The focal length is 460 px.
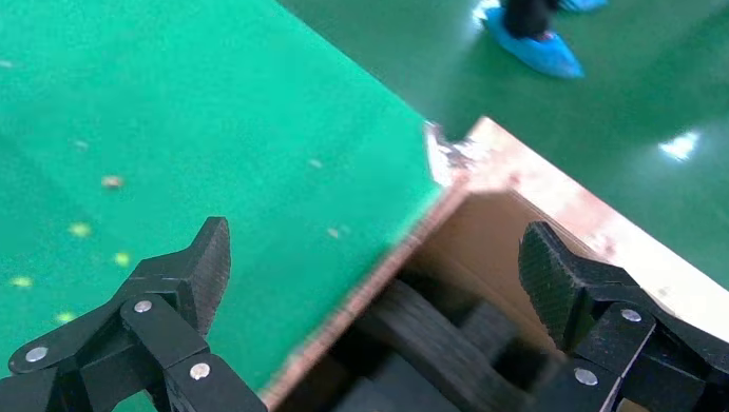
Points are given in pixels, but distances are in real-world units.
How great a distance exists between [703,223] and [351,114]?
0.43 metres

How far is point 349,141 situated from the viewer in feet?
1.61

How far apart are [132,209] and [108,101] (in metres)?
0.13

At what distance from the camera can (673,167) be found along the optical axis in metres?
0.56

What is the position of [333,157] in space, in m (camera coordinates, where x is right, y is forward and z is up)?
(-0.033, 0.489, 0.051)

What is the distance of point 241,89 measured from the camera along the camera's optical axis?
19.95 inches

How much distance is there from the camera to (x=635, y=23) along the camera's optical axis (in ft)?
2.01

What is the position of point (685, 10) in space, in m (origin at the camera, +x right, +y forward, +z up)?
(0.428, 0.625, 0.262)

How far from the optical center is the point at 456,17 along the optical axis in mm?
598

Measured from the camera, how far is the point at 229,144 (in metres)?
0.49

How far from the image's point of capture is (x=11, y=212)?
0.45 meters

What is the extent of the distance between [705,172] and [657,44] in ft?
0.58

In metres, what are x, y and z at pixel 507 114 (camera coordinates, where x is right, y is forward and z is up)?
(0.175, 0.569, 0.112)

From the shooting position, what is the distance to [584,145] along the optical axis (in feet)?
1.85

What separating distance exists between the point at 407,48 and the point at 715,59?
1.316 ft

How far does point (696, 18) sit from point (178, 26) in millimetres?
665

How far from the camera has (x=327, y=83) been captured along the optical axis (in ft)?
1.67

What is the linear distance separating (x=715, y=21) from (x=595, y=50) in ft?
0.58
